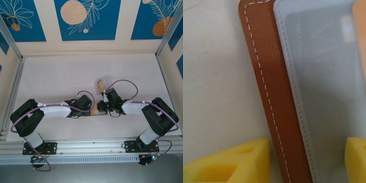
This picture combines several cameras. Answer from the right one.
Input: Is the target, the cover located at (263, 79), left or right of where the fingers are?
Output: Left
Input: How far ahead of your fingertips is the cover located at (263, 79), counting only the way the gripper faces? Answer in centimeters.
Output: ~0.6 centimeters
